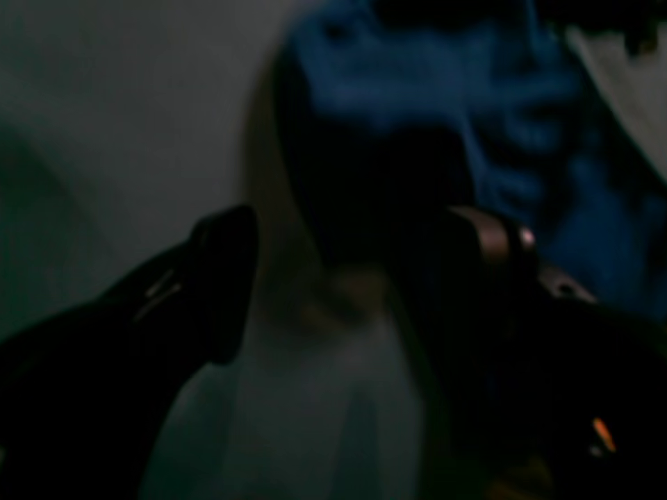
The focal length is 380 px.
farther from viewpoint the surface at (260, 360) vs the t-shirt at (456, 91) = t-shirt at (456, 91)
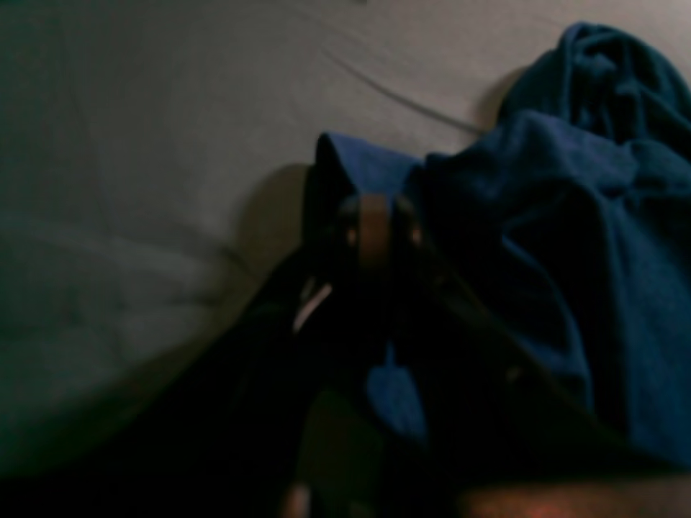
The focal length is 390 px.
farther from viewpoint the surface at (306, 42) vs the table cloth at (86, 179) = surface at (306, 42)
